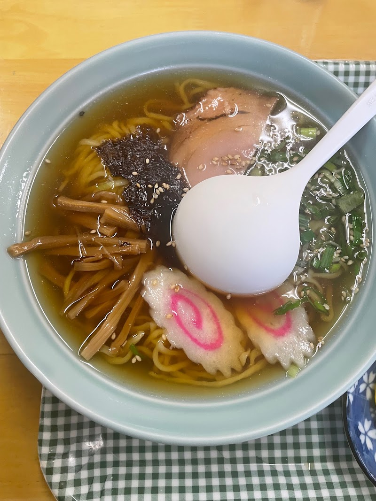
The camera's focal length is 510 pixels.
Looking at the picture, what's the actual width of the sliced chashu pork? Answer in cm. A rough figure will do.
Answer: 5 centimeters.
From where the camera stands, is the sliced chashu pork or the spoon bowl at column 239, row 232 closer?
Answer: The spoon bowl.
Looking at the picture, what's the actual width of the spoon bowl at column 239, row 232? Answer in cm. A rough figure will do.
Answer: 6 centimeters.
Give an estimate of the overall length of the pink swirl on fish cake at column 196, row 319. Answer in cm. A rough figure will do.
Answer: 4 centimeters.
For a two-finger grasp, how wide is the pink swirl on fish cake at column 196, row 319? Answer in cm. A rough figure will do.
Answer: 2 centimeters.
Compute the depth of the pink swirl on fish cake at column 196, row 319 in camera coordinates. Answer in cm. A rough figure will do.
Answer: 28 centimeters.
